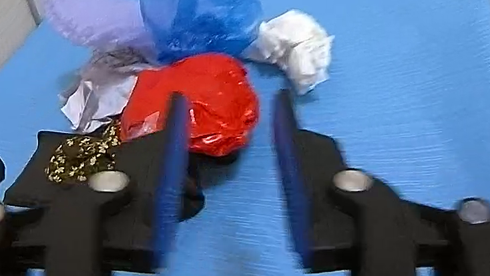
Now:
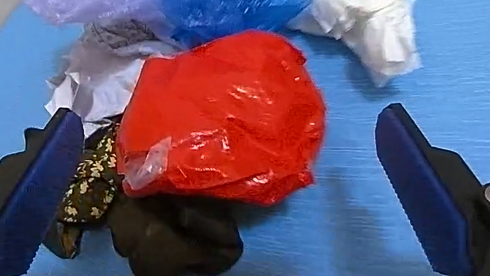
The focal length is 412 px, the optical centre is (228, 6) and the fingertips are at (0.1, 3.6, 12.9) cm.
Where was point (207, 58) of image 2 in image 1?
[179, 70]
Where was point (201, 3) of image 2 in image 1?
[178, 35]
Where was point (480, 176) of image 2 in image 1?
[355, 159]
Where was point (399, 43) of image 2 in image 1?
[311, 63]
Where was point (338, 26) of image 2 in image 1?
[274, 54]
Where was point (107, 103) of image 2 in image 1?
[109, 106]
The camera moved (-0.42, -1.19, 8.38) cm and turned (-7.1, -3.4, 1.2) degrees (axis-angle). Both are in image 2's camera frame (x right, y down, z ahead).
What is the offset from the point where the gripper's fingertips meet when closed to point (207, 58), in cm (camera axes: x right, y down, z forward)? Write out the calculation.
In image 1: (179, 70)
Lens distortion: small
With the camera's turn undone = (179, 70) rotated by (7.1, 3.4, -1.2) degrees = (205, 19)
Shift in y = 19 - 58 = -39 px
Pixels from centre = 19 - 6 = 13 px
Depth = (focal length * move down - pixels from centre * move ahead) / shift = (412 * (-1.19) - 13 * 8.38) / (-39) = (-490.28 - 108.94) / (-39) = -599.22 / (-39) = 15.4 cm
Right of the camera = (x - centre x) * depth / focal length = (207 - 228) * 15.4 / 412 = -0.8 cm
Down from the camera = (y - centre y) * depth / focal length = (58 - 6) * 15.4 / 412 = 1.9 cm
From the fingertips = (right, down, depth) - fingertips = (-0.8, 1.9, 15.4) - (0.1, 3.6, 12.9) = (-0.9, -1.7, 2.5) cm
Would the fingertips close on that exact spot? no
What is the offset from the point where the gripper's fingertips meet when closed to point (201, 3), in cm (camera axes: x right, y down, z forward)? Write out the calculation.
In image 1: (178, 35)
Lens distortion: small
With the camera's turn undone = (178, 35) rotated by (7.1, 3.4, -1.2) degrees = (203, -15)
Shift in y = -15 - 3 = -18 px
Pixels from centre = -15 - 6 = -21 px
Depth = (focal length * move down - pixels from centre * move ahead) / shift = (412 * (-1.19) - (-21) * 8.38) / (-18) = (-490.28 - (-175.98)) / (-18) = -314.3 / (-18) = 17.5 cm
Right of the camera = (x - centre x) * depth / focal length = (201 - 228) * 17.5 / 412 = -1.1 cm
Down from the camera = (y - centre y) * depth / focal length = (3 - 6) * 17.5 / 412 = -0.1 cm
From the fingertips = (right, down, depth) - fingertips = (-1.1, -0.1, 17.5) - (0.1, 3.6, 12.9) = (-1.2, -3.7, 4.6) cm
Would the fingertips close on that exact spot? no
